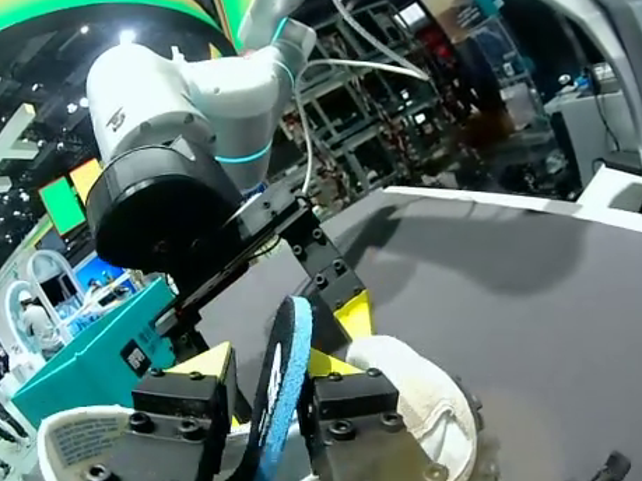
(1) Looking at this photo, what's the depth of the spot at pixel (509, 392)?
Options: 0.5 feet | 0.3 feet | 0.9 feet
Solution: 0.5 feet
(2) How far is the spot at pixel (336, 18) from where the picture was taken?
Options: 18.9 feet | 13.1 feet | 9.1 feet | 6.4 feet
Solution: 6.4 feet
(3) Depth check: which is nearer the camera, the spot at pixel (161, 25) or the spot at pixel (371, 161)?
Options: the spot at pixel (161, 25) | the spot at pixel (371, 161)
Solution: the spot at pixel (371, 161)
(4) Can you tell me whether the spot at pixel (383, 346) or the spot at pixel (508, 150) is closer to the camera?
Options: the spot at pixel (383, 346) | the spot at pixel (508, 150)
Solution: the spot at pixel (383, 346)
(5) What's the z-distance of the spot at pixel (340, 42) from the camera?
Options: 6.6 feet | 3.1 feet | 0.7 feet | 1.4 feet
Solution: 6.6 feet
(6) how far apart the spot at pixel (161, 25) and the spot at pixel (340, 42)
Options: 1.2 feet | 2.6 feet | 5.8 feet | 12.6 feet
Solution: 12.6 feet
(7) distance the spot at pixel (383, 346) and the spot at pixel (336, 18)
Options: 8.6 feet | 4.5 feet | 1.2 feet | 2.4 feet
Solution: 8.6 feet
(8) Estimate the distance that separates the spot at pixel (509, 392) and the spot at pixel (371, 161).
Options: 7.9 feet | 16.5 feet | 72.8 feet | 34.7 feet
Solution: 7.9 feet
